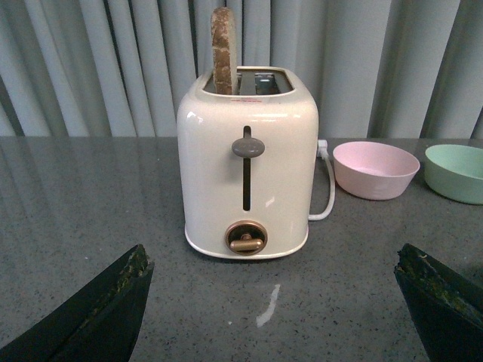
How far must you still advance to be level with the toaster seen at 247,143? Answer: 12.8 centimeters.
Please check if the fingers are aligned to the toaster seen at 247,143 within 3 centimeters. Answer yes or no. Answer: Yes.
